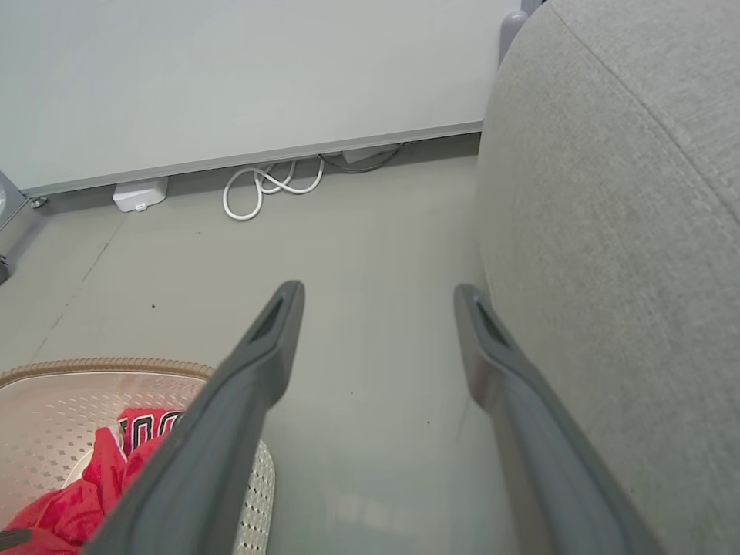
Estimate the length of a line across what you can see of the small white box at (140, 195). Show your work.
Real size ≈ 10.1 cm
Edge pixels: (113, 200), (166, 192)
Size in the image = sqrt((166 - 113)^2 + (200 - 192)^2) = 54 px
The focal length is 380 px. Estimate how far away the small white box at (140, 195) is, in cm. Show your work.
Distance = focal length * real size / size in the image = 380 * 10.1 / 54 = 71.1 cm
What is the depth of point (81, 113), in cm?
61.0
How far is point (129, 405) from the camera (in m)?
0.382
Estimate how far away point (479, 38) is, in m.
0.551
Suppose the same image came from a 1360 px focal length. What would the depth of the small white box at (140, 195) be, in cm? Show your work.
Distance = focal length * real size / size in the image = 1360 * 10.1 / 54 = 254.4 cm
